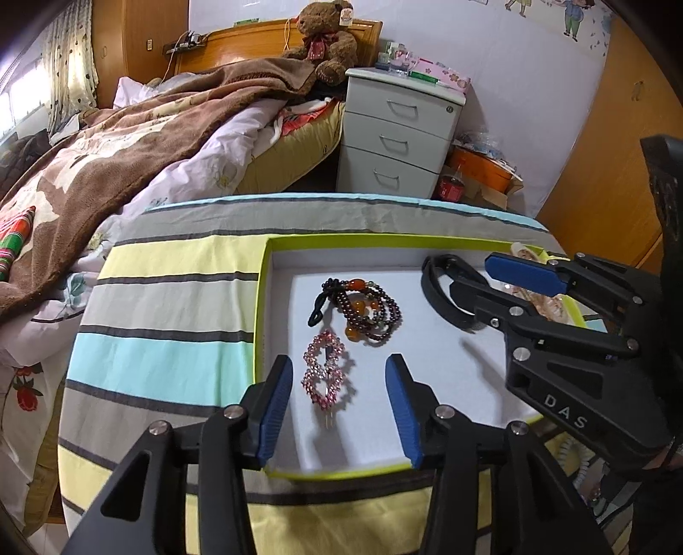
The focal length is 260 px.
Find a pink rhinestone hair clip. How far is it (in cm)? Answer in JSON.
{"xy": [331, 372], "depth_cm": 15.7}
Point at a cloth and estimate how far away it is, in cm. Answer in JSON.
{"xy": [197, 253], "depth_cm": 20.5}
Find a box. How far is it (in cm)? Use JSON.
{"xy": [463, 365], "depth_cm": 16.9}
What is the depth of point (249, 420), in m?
0.08
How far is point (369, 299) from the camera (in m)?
0.19
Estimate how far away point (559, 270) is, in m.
0.11
